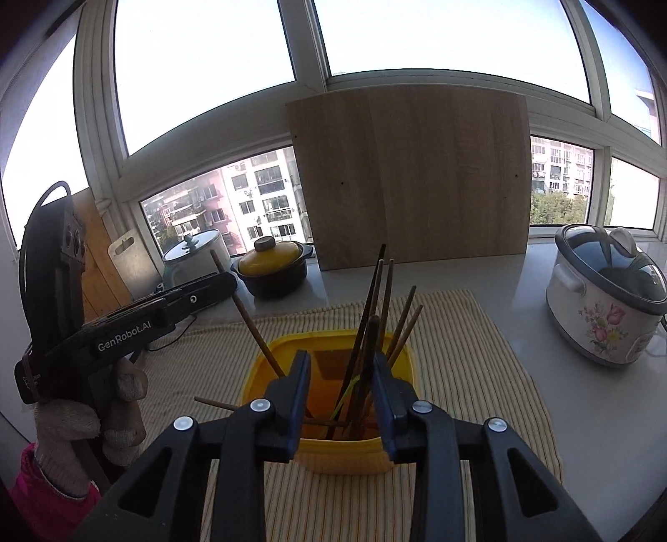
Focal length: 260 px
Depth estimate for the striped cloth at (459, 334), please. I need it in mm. 377 mm
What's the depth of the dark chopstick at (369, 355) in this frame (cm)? 11.4 cm
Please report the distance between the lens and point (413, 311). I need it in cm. 44.0 cm
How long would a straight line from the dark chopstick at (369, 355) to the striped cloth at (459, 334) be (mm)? 324 mm
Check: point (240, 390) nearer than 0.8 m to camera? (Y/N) Y
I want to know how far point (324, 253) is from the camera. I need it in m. 0.605 m
